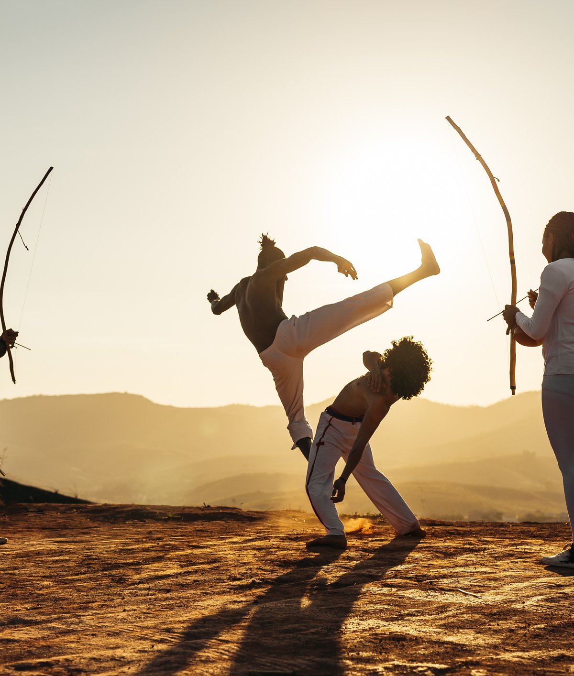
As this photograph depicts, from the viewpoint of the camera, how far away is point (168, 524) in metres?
8.66

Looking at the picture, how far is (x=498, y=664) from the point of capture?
2.55 m

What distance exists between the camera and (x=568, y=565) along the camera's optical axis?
14.8 feet

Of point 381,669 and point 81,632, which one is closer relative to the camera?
point 381,669

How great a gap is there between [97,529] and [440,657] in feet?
20.3

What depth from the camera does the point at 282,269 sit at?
665cm

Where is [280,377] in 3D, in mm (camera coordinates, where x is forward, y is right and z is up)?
(6820, -71, -402)

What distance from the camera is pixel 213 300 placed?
7.86m

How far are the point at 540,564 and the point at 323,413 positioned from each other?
7.51 ft

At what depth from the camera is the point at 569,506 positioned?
4.65 meters

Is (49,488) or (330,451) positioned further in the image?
(49,488)

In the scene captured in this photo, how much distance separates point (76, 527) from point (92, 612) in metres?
5.07

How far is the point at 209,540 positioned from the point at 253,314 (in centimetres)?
232

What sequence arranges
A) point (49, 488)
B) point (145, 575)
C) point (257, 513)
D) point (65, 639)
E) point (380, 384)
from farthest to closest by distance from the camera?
point (49, 488) > point (257, 513) > point (380, 384) > point (145, 575) > point (65, 639)

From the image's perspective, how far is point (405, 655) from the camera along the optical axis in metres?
2.68

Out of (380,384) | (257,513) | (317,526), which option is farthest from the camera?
(257,513)

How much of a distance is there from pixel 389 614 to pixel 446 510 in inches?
2479

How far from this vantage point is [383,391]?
5.79 meters

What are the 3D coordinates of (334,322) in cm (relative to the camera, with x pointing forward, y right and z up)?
(636, 45, 14)

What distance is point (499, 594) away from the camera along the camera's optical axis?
3.72 meters

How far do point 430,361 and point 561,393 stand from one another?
1308 millimetres

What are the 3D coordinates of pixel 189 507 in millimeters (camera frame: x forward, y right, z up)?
(10562, -1545, -2670)

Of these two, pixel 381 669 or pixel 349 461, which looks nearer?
pixel 381 669
